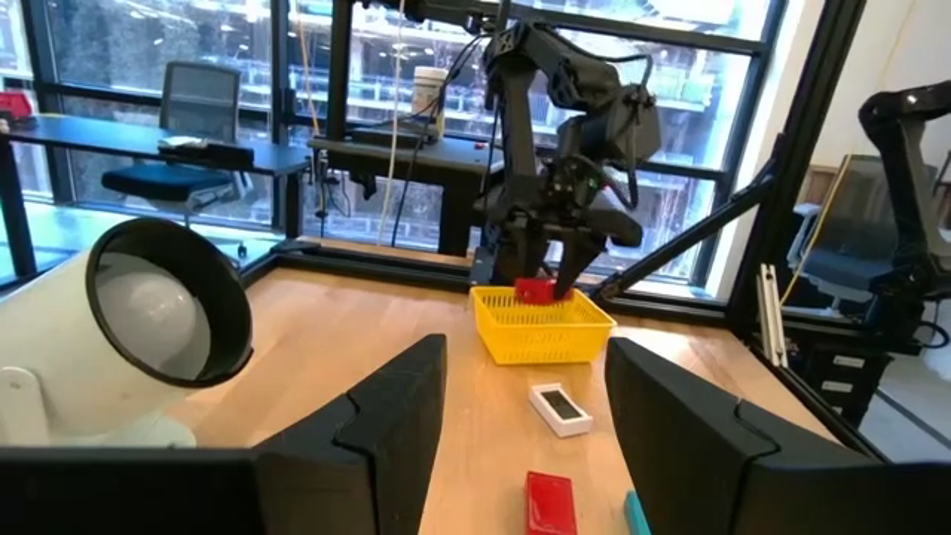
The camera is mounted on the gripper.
whats the distance to the red block at 550,498 from the gripper fingers
I need it in millimetres.
282

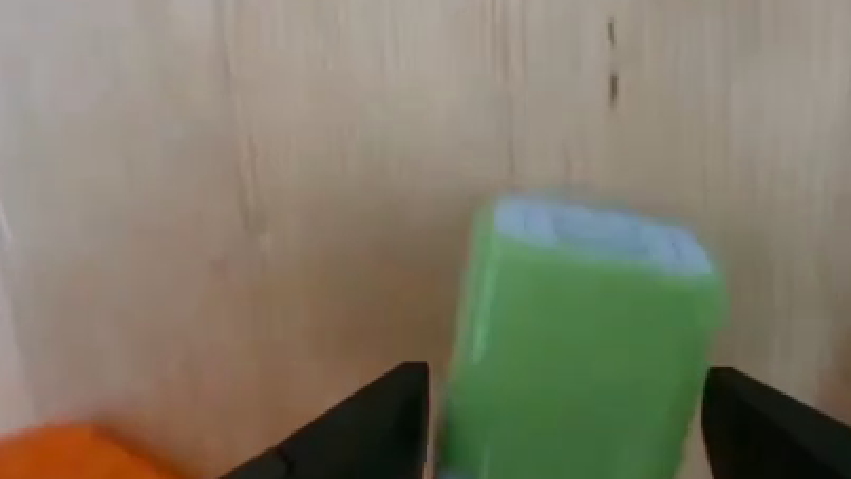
whats the distance to the green plug block at 594,285 from the gripper fingers
I need it in millimetres.
28

